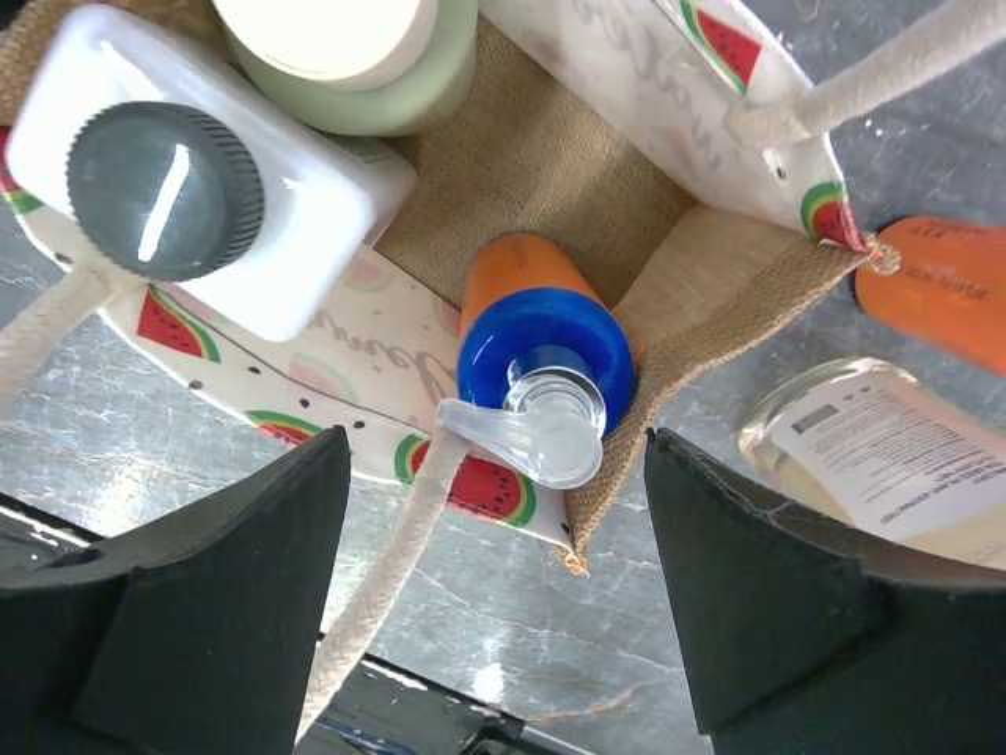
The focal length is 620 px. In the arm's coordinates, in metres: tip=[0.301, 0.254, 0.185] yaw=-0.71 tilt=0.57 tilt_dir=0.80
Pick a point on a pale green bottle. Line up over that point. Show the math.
Pale green bottle: pixel (354, 55)
Where the gripper would land: (495, 448)
Gap right in the image: about -0.030 m
Gap up in the image: about 0.089 m
Image right, in the arm's axes = (cos(yaw), sin(yaw)) = (cos(-0.71), sin(-0.71)) = (0.758, -0.652)
Image up, in the arm's axes = (-sin(yaw), cos(yaw)) = (0.652, 0.758)
Move = gap right * image right + gap up * image up = -0.030 * (0.758, -0.652) + 0.089 * (0.652, 0.758) = (0.035, 0.087) m
Target = tip + move = (0.301, 0.254) + (0.035, 0.087) = (0.336, 0.341) m
Length of the move = sqrt(0.035^2 + 0.087^2) = 0.094 m
Already lined up (within 0.02 m)? 0.094 >= 0.02, so no
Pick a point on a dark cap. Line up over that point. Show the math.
Dark cap: pixel (165, 181)
Where the gripper would land: (495, 448)
Gap right in the image: about -0.065 m
Gap up in the image: about 0.062 m
Image right, in the arm's axes = (cos(yaw), sin(yaw)) = (cos(-0.71), sin(-0.71)) = (0.758, -0.652)
Image up, in the arm's axes = (-sin(yaw), cos(yaw)) = (0.652, 0.758)
Move = gap right * image right + gap up * image up = -0.065 * (0.758, -0.652) + 0.062 * (0.652, 0.758) = (-0.009, 0.089) m
Target = tip + move = (0.301, 0.254) + (-0.009, 0.089) = (0.292, 0.343) m
Length of the move = sqrt((-0.009)^2 + 0.089^2) = 0.089 m
Already lined up (within 0.02 m)? 0.089 >= 0.02, so no
